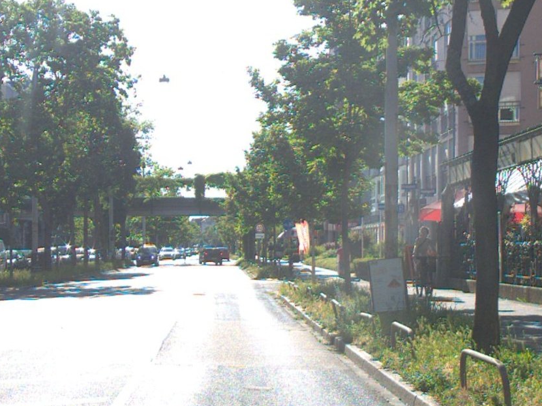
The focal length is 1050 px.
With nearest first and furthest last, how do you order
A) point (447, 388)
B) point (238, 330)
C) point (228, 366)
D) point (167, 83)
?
point (447, 388), point (228, 366), point (238, 330), point (167, 83)

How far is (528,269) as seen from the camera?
24.6m

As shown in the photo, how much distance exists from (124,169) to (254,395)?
61344mm

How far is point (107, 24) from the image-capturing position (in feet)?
176

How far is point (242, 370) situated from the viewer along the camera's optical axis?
45.7ft

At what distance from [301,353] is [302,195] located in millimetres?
16445

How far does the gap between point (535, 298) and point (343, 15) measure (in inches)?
308

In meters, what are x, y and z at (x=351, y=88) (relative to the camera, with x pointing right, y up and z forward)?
(1.81, 2.45, 23.91)

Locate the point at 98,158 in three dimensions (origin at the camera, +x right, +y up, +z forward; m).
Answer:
(-11.02, 2.72, 67.24)

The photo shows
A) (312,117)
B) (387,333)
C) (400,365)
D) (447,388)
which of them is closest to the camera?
(447,388)

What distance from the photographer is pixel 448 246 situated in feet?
106

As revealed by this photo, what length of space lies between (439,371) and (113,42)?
145ft

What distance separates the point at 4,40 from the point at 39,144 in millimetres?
6979

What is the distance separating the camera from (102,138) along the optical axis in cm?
6721

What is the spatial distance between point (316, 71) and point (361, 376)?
1202 centimetres

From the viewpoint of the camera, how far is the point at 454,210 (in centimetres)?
3224

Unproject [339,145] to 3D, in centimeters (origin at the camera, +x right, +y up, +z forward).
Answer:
(159, 127, 2463)

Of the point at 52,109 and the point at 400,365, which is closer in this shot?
the point at 400,365

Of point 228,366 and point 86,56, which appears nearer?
point 228,366

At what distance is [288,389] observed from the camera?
473 inches

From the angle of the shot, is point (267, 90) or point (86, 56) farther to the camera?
point (86, 56)

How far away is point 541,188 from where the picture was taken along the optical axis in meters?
24.1

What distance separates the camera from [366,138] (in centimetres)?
2326
